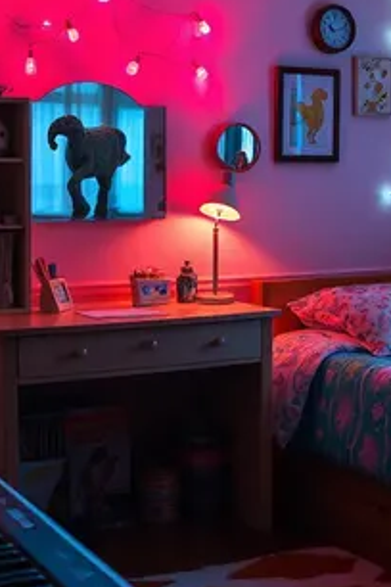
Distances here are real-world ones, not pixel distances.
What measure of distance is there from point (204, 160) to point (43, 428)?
1.24m

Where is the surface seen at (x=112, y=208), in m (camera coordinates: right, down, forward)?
(-0.32, -0.33, 4.34)

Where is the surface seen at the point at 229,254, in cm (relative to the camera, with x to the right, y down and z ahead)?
(14, -16, 463)

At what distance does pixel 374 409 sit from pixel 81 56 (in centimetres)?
173

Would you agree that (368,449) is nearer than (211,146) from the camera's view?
Yes

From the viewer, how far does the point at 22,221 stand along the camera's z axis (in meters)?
3.99

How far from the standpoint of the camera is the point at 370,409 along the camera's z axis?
12.3 ft

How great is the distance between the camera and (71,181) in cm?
423

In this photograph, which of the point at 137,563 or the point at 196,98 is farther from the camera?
the point at 196,98

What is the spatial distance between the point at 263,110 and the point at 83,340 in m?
1.46

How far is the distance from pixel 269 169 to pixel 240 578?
5.80ft

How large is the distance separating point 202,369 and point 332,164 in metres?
1.16

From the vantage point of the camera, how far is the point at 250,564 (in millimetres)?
3784

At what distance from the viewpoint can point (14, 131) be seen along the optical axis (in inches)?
158

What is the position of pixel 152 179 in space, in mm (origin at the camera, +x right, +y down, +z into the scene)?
(-169, -448, 4412)

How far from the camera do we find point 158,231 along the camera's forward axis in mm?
4461

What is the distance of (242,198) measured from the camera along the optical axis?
15.2 feet

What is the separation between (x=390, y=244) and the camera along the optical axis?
5047 millimetres

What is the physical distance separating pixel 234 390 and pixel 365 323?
55 cm

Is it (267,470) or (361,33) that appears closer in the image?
(267,470)

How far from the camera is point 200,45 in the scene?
449 centimetres
